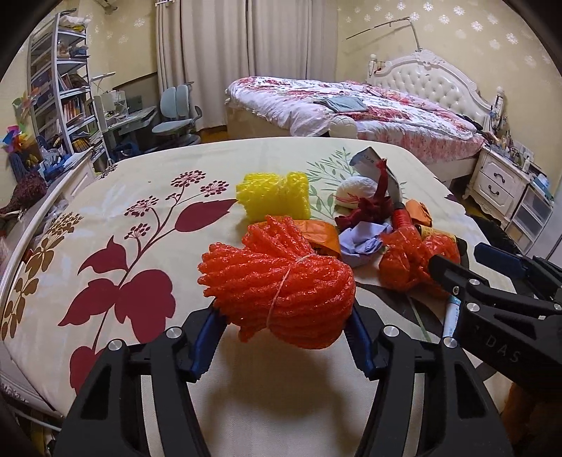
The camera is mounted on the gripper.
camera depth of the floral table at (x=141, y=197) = 27.5cm
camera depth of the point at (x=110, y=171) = 38.4cm
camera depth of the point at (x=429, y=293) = 15.2cm
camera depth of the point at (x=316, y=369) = 11.9cm
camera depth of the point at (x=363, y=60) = 220.7cm
